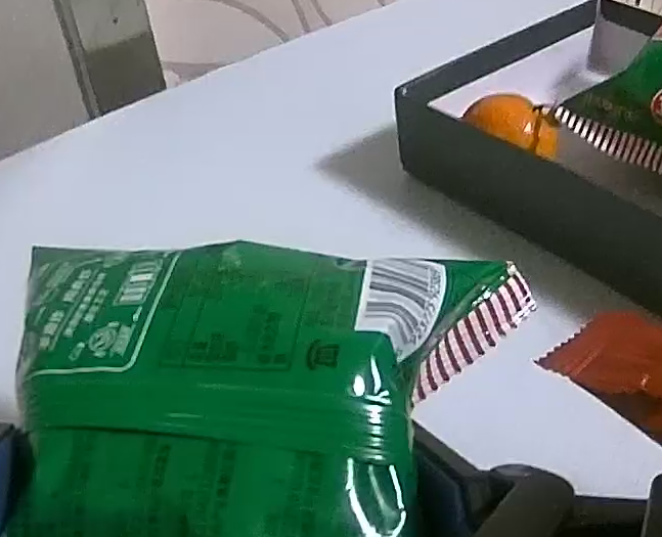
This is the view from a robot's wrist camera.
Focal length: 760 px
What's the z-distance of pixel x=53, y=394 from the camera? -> 0.130 metres
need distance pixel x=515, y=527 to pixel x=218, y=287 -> 0.073 metres
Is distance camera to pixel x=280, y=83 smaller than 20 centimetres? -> no
